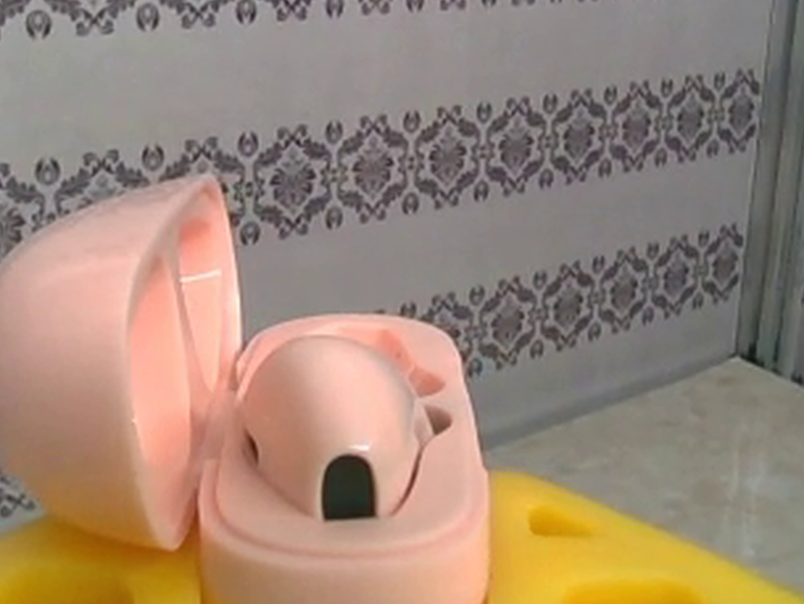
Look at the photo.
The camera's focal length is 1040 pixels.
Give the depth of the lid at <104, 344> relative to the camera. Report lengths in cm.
Approx. 6.6 centimetres
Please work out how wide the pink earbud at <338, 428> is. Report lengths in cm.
Approx. 1.4 centimetres
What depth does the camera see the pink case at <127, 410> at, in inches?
Approx. 2.6 inches
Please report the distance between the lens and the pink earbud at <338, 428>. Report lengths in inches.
Approx. 2.7 inches
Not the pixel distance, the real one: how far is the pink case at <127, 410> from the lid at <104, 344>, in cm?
Approx. 0.4 centimetres
